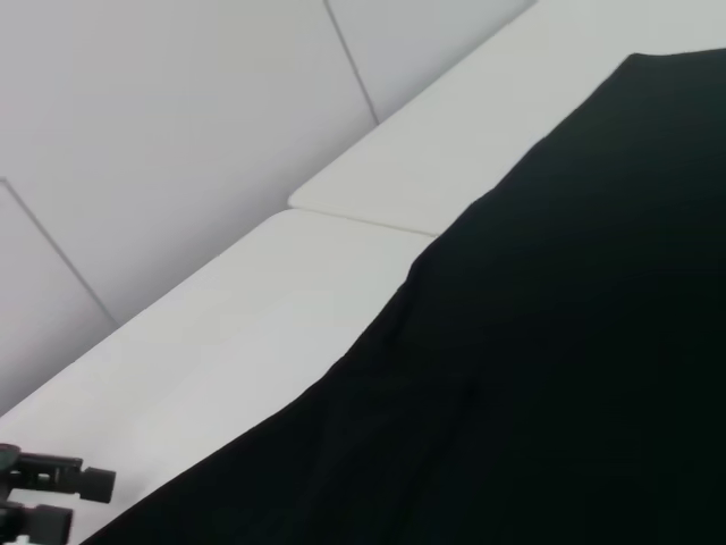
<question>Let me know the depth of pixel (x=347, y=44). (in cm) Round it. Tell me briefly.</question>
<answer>Measured from the camera, pixel (x=347, y=44) is 83 centimeters away.</answer>
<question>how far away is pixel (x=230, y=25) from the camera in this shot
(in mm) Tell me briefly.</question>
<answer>Pixel (x=230, y=25) lies at roughly 739 millimeters from the camera.</answer>
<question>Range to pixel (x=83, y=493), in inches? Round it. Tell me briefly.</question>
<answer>From the lens, pixel (x=83, y=493) is about 17 inches away.</answer>
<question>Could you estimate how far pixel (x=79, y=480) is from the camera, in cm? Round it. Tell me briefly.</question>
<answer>In camera coordinates, pixel (x=79, y=480) has a depth of 44 centimeters.</answer>
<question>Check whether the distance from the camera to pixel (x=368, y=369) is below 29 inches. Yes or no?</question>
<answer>yes</answer>
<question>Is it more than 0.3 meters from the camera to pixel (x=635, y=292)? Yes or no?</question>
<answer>yes</answer>
